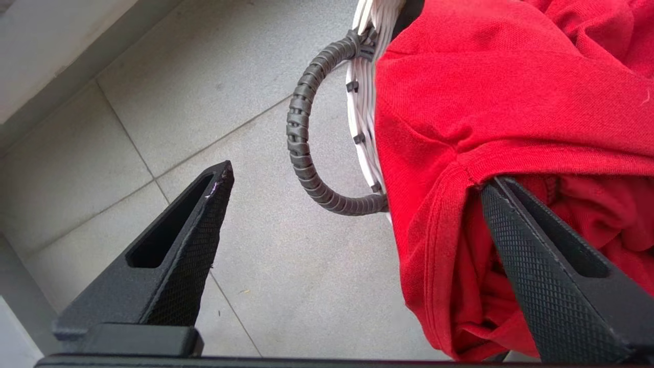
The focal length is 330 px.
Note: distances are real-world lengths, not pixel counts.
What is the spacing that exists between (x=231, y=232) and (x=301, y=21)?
18.20 inches

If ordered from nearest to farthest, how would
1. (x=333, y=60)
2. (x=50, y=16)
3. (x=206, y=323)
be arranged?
(x=333, y=60) → (x=50, y=16) → (x=206, y=323)

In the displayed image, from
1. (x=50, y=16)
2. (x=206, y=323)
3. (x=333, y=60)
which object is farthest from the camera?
(x=206, y=323)

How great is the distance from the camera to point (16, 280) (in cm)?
100.2

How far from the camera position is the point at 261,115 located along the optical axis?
665 mm

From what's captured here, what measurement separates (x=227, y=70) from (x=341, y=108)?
9.44 inches

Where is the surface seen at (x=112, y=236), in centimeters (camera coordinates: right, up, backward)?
(-56.6, -12.8, -85.8)

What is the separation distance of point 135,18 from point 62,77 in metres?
0.22

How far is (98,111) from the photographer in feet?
2.45

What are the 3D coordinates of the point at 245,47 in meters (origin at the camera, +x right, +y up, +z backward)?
(-0.161, 0.266, -0.632)

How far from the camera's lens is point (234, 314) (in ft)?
2.70

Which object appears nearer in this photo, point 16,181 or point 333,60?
point 333,60

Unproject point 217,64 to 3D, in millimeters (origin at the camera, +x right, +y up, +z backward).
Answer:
(-221, 242, -654)

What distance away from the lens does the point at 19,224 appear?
93.9 cm

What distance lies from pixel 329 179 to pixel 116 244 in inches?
24.32

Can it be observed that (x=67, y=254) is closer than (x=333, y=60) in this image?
No

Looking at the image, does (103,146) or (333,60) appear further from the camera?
(103,146)

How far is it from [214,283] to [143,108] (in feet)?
1.42

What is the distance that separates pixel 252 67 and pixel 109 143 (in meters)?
0.41

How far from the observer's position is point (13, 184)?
2.899ft

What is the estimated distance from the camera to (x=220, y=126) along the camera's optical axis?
27.25 inches

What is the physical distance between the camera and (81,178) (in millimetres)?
817

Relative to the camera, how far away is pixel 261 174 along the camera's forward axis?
2.289 feet
